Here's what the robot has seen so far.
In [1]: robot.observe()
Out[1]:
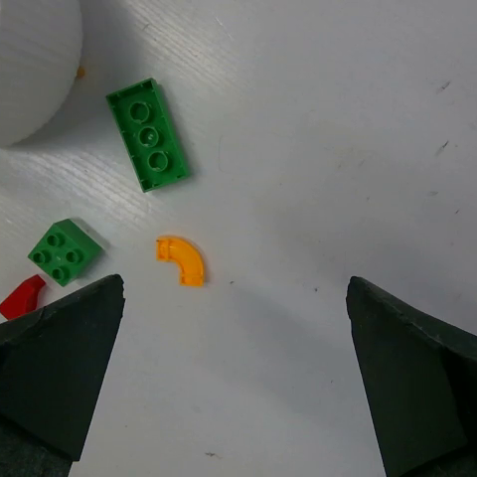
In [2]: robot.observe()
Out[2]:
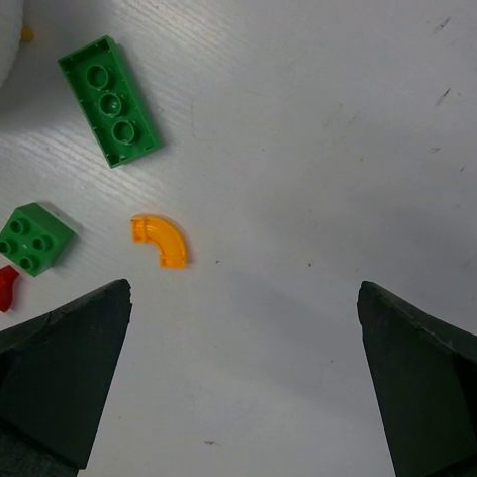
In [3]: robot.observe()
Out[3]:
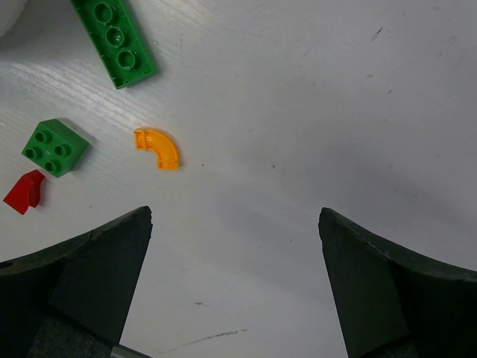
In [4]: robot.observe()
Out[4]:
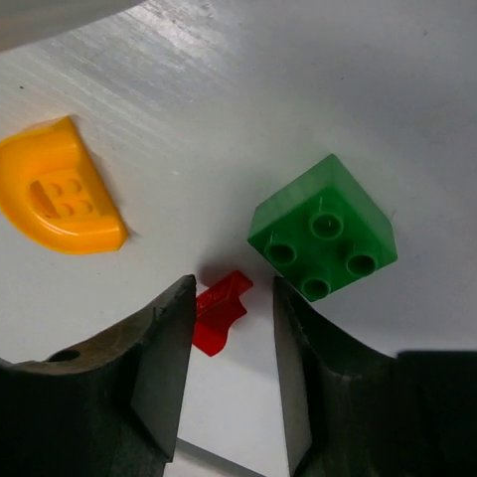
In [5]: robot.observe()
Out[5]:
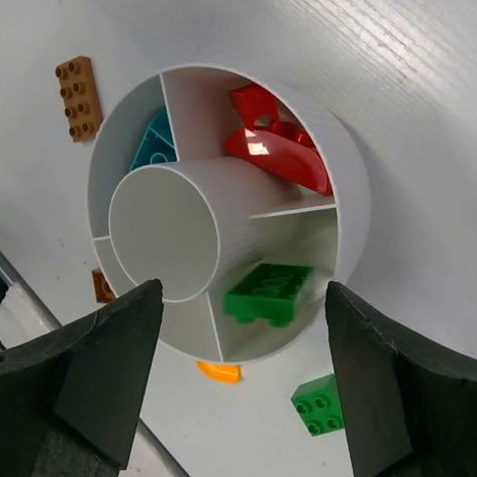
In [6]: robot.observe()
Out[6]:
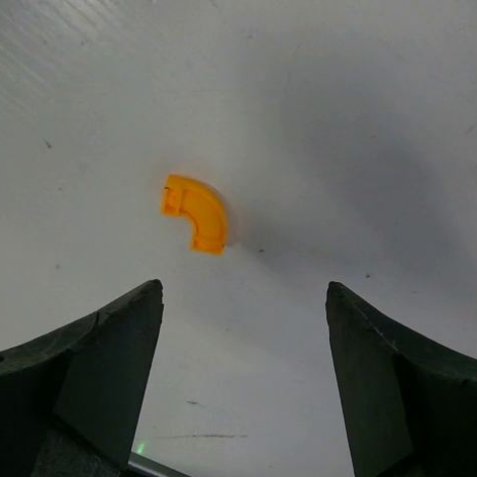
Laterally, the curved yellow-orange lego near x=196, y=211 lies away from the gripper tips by 2.2 cm left.
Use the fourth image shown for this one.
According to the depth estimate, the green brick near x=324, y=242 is 11.0 cm from the camera.
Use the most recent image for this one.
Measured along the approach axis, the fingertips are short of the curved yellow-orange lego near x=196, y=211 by 4.4 cm.
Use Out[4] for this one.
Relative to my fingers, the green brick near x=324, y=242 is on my right.
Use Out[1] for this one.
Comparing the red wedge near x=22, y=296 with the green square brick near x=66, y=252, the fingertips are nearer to the green square brick.
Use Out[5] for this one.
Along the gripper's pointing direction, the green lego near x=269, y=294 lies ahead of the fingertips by 1.7 cm.
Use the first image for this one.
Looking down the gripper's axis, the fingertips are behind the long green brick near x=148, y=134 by 12.8 cm.
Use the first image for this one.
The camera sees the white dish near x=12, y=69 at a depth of 17.9 cm.
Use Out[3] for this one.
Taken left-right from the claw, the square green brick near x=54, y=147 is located 13.7 cm left.
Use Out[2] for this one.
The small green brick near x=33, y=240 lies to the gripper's left.
